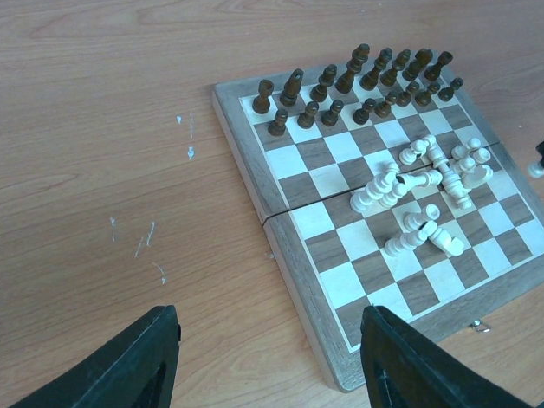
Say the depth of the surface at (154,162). 307 millimetres
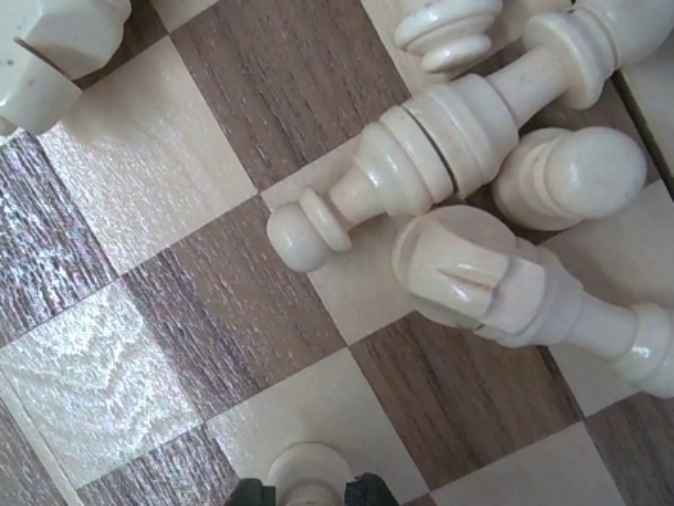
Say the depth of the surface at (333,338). 104 millimetres
